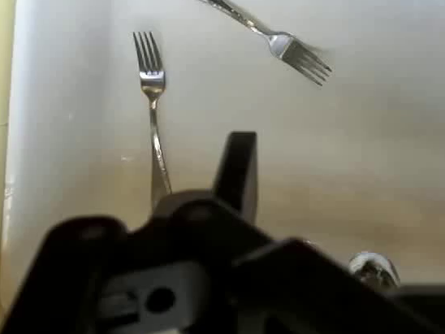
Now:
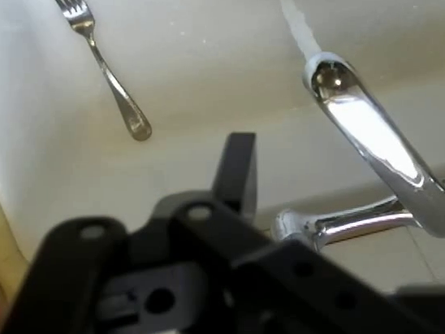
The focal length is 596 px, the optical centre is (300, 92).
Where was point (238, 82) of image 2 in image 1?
[273, 197]
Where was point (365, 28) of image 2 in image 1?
[416, 193]
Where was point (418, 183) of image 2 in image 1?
out of view
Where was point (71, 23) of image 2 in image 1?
[142, 84]
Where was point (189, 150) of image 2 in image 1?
hidden
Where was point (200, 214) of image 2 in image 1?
on the gripper
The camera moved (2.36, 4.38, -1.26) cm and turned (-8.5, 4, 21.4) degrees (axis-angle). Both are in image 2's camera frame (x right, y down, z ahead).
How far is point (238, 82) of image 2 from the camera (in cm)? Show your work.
Same point in image 1: (273, 197)
Lens distortion: small
Corrected for the turn = (273, 197) rotated by (8.5, -4, -21.4) degrees = (256, 120)
Parallax in y = 120 - 82 = 38 px
Pixels from centre = 120 - 92 = 28 px
Depth = (focal length * move down - pixels from centre * move ahead) / parallax = (596 * 4.38 - 28 * (-1.26)) / 38 = (2610.48 - (-35.28)) / 38 = 2645.76 / 38 = 69.6 cm
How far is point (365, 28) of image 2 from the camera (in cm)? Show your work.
Same point in image 1: (416, 193)
Lens distortion: small
Corrected for the turn = (416, 193) rotated by (8.5, -4, -21.4) degrees = (385, 64)
Parallax in y = 64 - 28 = 36 px
Pixels from centre = 64 - 92 = -28 px
Depth = (focal length * move down - pixels from centre * move ahead) / parallax = (596 * 4.38 - (-28) * (-1.26)) / 36 = (2610.48 - 35.28) / 36 = 2575.2 / 36 = 71.5 cm
